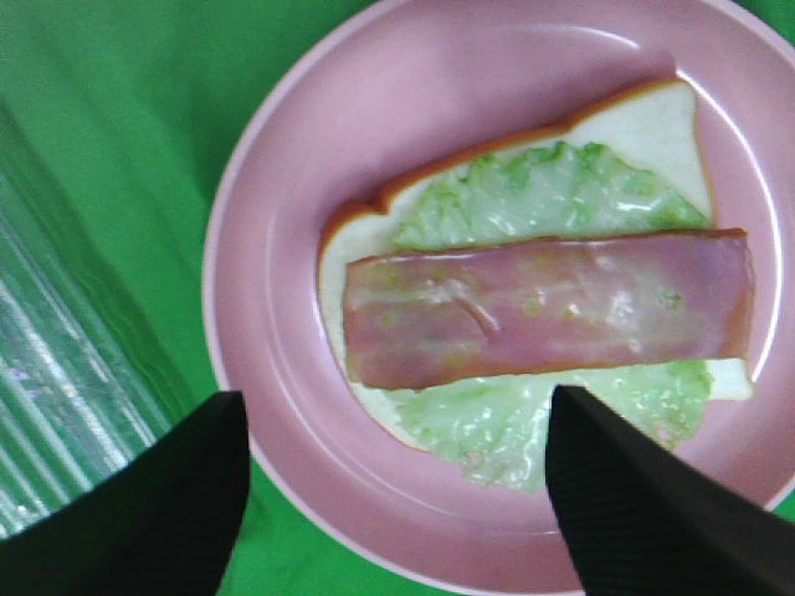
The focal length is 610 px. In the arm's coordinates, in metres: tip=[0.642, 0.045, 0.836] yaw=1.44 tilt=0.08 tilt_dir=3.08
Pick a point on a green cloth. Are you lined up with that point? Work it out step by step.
Green cloth: at (133, 96)
Going straight down, the gripper lands at: (392, 303)
Offset right in the image ≈ -0.089 m
Offset up in the image ≈ 0.061 m
Image right, in the arm's axes = (cos(yaw), sin(yaw)) = (cos(1.44), sin(1.44)) = (0.130, 0.991)
Image up, in the arm's axes = (-sin(yaw), cos(yaw)) = (-0.991, 0.130)
Move = offset right · image right + offset up · image up = -0.089 · (0.130, 0.991) + 0.061 · (-0.991, 0.130) = (-0.072, -0.080) m
New position = tip + move = (0.642, 0.045) + (-0.072, -0.080) = (0.570, -0.035) m
Length of the move = √((-0.072)² + (-0.080)²) = 0.108 m
Lined up (within 0.02 m)? 0.108 ≥ 0.02, so no
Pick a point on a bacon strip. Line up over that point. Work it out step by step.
Bacon strip: at (544, 304)
Going straight down, the gripper lands at: (392, 303)
Offset right in the image ≈ 0.047 m
Offset up in the image ≈ 0.002 m
Image right, in the arm's axes = (cos(yaw), sin(yaw)) = (cos(1.44), sin(1.44)) = (0.130, 0.991)
Image up, in the arm's axes = (-sin(yaw), cos(yaw)) = (-0.991, 0.130)
Move = offset right · image right + offset up · image up = 0.047 · (0.130, 0.991) + 0.002 · (-0.991, 0.130) = (0.004, 0.047) m
New position = tip + move = (0.642, 0.045) + (0.004, 0.047) = (0.646, 0.092) m
Length of the move = √(0.004² + 0.047²) = 0.047 m
Lined up to begin with (within 0.02 m)? 0.047 ≥ 0.02, so no
